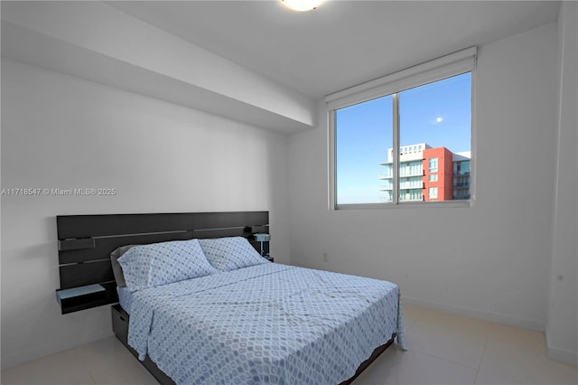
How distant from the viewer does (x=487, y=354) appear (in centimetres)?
208

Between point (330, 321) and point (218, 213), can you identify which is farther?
point (218, 213)

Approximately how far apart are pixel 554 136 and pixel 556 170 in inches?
20.2

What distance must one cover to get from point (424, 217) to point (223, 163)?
8.01 ft

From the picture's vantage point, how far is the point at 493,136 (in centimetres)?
265

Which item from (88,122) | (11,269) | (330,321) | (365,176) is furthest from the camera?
(365,176)

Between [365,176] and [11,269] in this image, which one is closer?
[11,269]

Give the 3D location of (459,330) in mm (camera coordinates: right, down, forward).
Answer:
(1529, 1237, 2496)

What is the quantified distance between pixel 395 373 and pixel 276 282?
3.40 feet

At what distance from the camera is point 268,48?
8.75 feet

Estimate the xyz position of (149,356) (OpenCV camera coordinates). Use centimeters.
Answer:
(-91, 107, 181)

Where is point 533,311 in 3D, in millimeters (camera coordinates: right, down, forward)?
(2170, 1055, 2469)

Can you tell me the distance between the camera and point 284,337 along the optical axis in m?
1.35

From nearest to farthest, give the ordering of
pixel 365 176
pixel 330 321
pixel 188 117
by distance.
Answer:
pixel 330 321 → pixel 188 117 → pixel 365 176

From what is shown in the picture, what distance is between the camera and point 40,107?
2.21m

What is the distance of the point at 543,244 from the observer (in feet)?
7.94

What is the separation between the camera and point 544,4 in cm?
212

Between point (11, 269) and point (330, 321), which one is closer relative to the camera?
point (330, 321)

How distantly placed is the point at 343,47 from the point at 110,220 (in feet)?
8.86

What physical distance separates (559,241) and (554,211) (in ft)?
0.73

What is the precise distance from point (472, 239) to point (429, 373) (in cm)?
146

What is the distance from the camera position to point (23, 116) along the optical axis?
2.13 m

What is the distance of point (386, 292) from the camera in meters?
2.04
